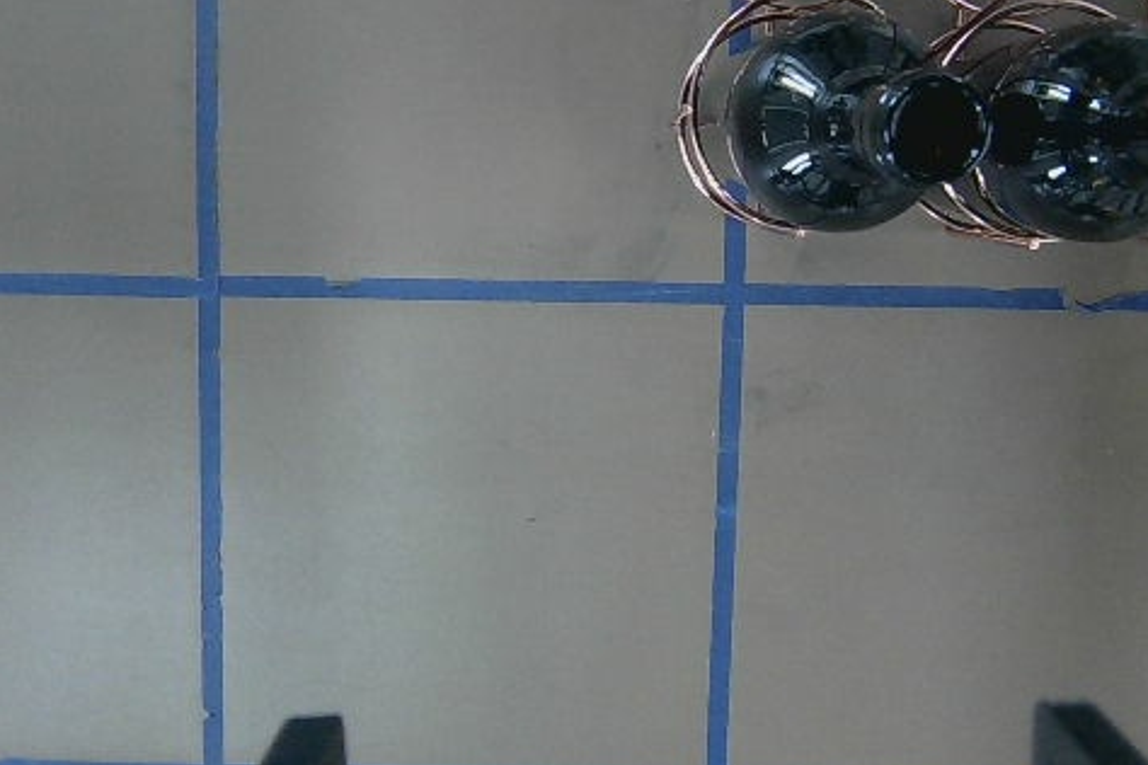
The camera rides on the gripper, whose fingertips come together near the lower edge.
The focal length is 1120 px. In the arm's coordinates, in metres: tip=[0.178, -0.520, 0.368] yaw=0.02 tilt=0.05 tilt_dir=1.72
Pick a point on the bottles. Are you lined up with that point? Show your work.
Bottles: pixel (836, 124)
Where the gripper would land: (632, 410)
Gap right in the picture ≈ 0.056 m
Gap up in the picture ≈ 0.107 m
Picture right, in the arm's axes = (cos(yaw), sin(yaw)) = (cos(0.02), sin(0.02)) = (1.000, 0.020)
Picture up, in the arm's axes = (-sin(yaw), cos(yaw)) = (-0.020, 1.000)
Move = gap right × picture right + gap up × picture up = 0.056 × (1.000, 0.020) + 0.107 × (-0.020, 1.000) = (0.054, 0.108) m
Target = tip + move = (0.178, -0.520) + (0.054, 0.108) = (0.232, -0.412) m
Distance to move = √(0.054² + 0.108²) = 0.121 m
Lined up (within 0.02 m)? 0.121 ≥ 0.02, so no
